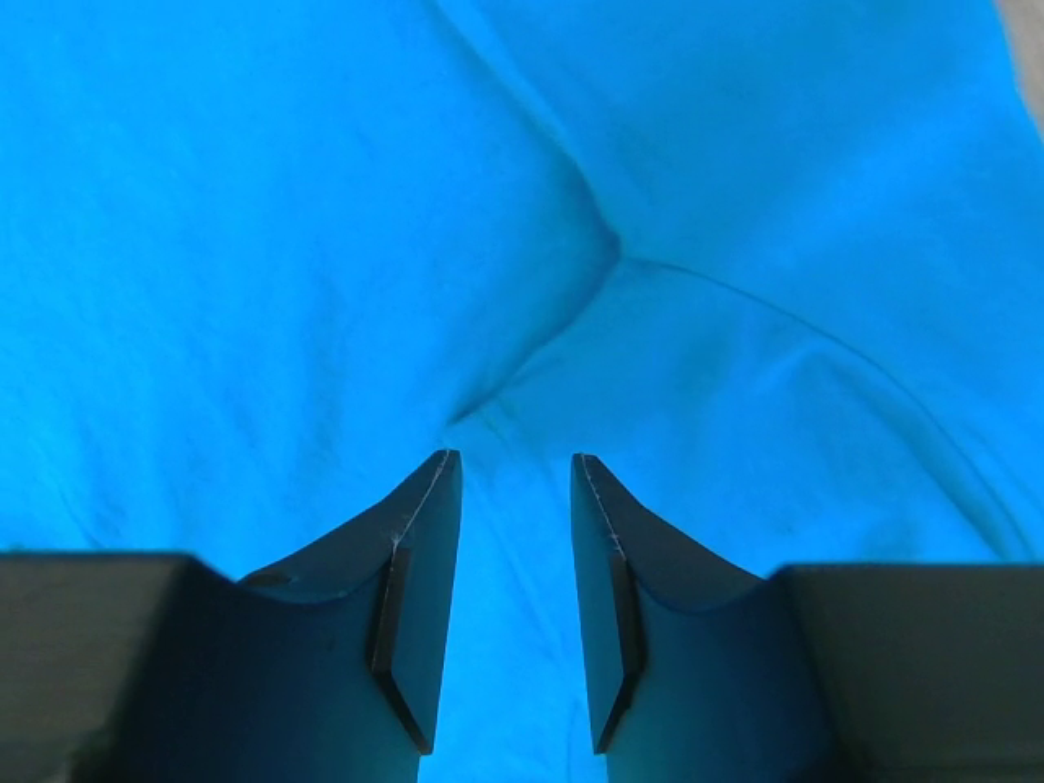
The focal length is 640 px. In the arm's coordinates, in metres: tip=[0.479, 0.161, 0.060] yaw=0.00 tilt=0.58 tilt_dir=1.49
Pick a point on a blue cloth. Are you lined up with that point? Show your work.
Blue cloth: at (720, 248)
Where the gripper would land: (508, 413)
Error right in the image ~ 0.058 m
Error up in the image ~ 0.047 m
Image right, in the arm's axes = (cos(yaw), sin(yaw)) = (cos(0.00), sin(0.00)) = (1.000, 0.000)
Image up, in the arm's axes = (-sin(yaw), cos(yaw)) = (0.000, 1.000)
Move = error right * image right + error up * image up = 0.058 * (1.000, 0.000) + 0.047 * (0.000, 1.000) = (0.058, 0.047) m
New position = tip + move = (0.479, 0.161) + (0.058, 0.047) = (0.537, 0.208) m
Length of the move = sqrt(0.058**2 + 0.047**2) = 0.075 m
Lined up (within 0.02 m)? 0.075 >= 0.02, so no
